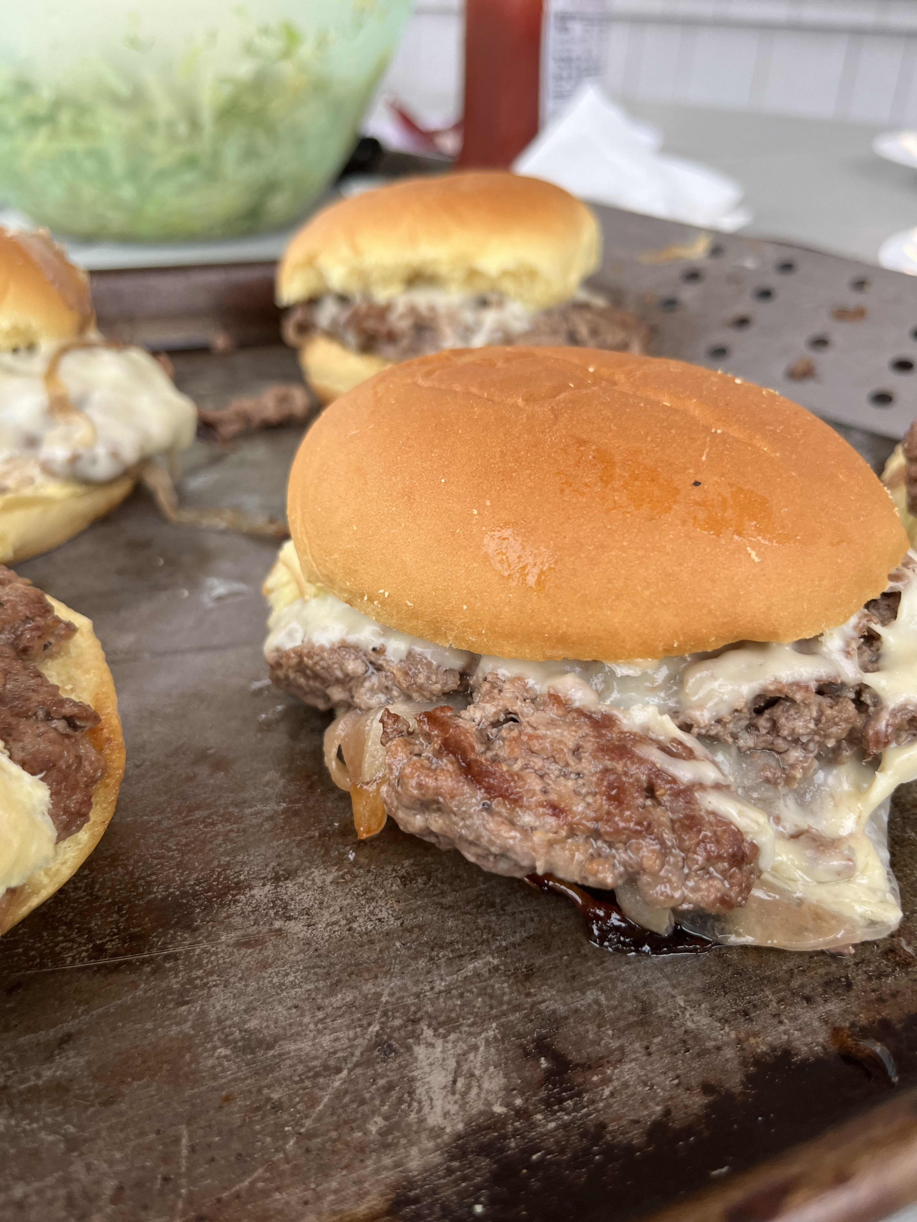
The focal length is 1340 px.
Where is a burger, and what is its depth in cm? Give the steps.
Location: (443, 278)
Opposite edges: (278, 296), (600, 259)
Apparent size = sqrt((600 - 278)^2 + (296 - 259)^2) = 324 px
Real size: about 9.5 cm
Distance from the camera = focal length * real size / apparent size = 1340 * 9.5 / 324 = 39.3 cm
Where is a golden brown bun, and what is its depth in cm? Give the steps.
Location: (446, 241)
Opposite edges: (287, 251), (600, 231)
Apparent size = sqrt((600 - 287)^2 + (251 - 231)^2) = 314 px
Real size: about 9.1 cm
Distance from the camera = focal length * real size / apparent size = 1340 * 9.1 / 314 = 38.8 cm
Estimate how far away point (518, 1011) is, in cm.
23.3
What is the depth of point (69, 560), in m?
0.339
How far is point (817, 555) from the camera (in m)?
0.240
